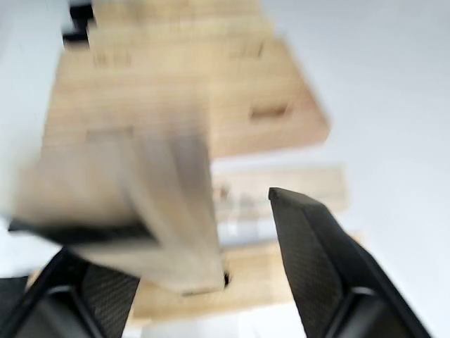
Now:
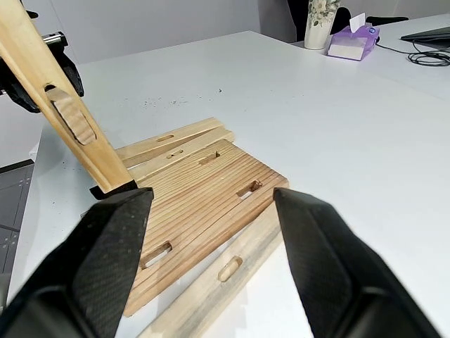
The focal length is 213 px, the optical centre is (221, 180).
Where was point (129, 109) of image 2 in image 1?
out of view
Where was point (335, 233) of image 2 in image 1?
on the gripper
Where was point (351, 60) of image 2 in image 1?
out of view
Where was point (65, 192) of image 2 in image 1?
[36, 35]
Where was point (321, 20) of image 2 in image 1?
out of view
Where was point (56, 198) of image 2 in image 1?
[25, 39]
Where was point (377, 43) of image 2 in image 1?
out of view
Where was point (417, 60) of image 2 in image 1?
out of view
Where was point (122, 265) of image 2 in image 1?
on the gripper
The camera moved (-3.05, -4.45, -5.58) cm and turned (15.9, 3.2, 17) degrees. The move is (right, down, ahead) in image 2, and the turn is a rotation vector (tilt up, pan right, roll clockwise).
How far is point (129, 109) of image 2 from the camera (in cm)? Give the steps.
In image 1: out of view, so can't triangulate
Estimated depth ≈ 47.0 cm
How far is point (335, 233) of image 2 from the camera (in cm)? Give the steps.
In image 1: it moves with the camera, so can't triangulate
Estimated depth ≈ 6.1 cm
